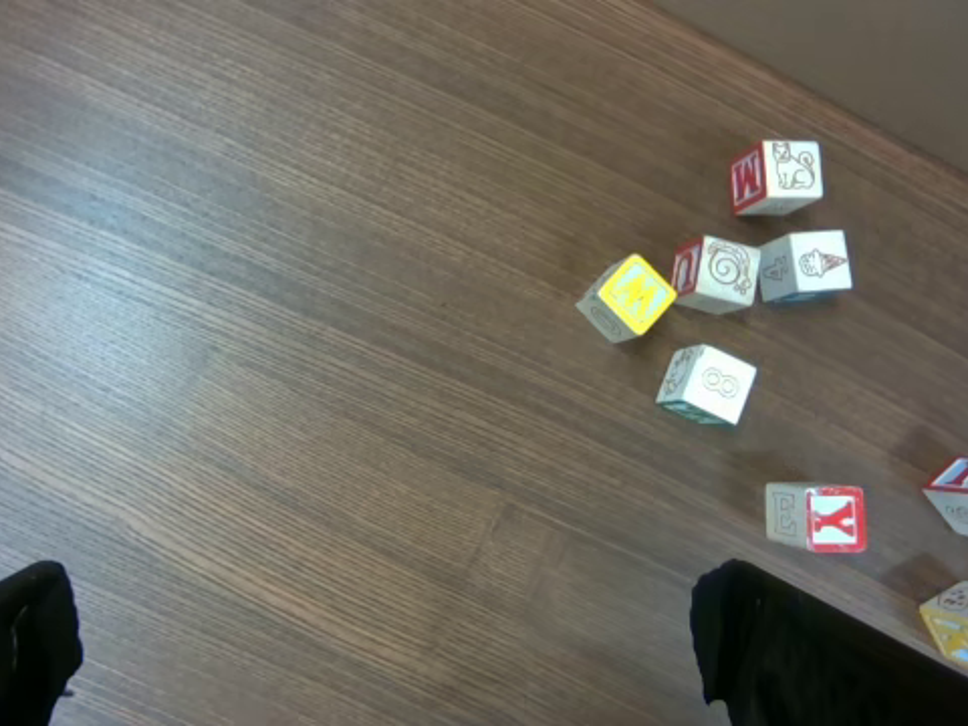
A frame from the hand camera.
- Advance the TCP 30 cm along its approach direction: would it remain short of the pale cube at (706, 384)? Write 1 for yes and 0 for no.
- 0
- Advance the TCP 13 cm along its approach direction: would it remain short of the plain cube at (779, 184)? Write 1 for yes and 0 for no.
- 1
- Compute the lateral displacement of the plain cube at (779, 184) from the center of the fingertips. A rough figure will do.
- 8 in right.
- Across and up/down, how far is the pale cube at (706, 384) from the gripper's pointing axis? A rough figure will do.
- 6 in right and 3 in down.
